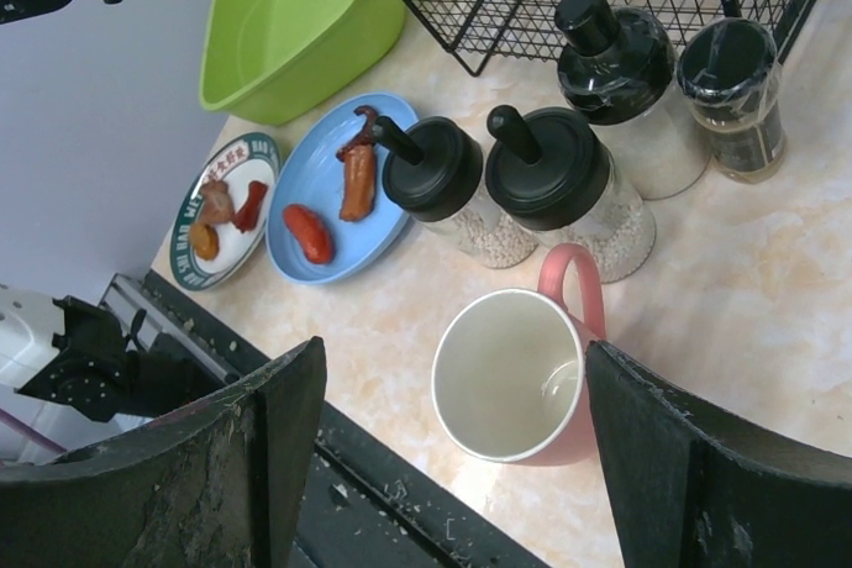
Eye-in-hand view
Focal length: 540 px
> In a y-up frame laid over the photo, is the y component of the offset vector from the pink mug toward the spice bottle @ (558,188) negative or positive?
Positive.
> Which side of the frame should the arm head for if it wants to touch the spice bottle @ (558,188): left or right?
Right.
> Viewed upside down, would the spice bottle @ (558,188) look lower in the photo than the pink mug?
Yes.
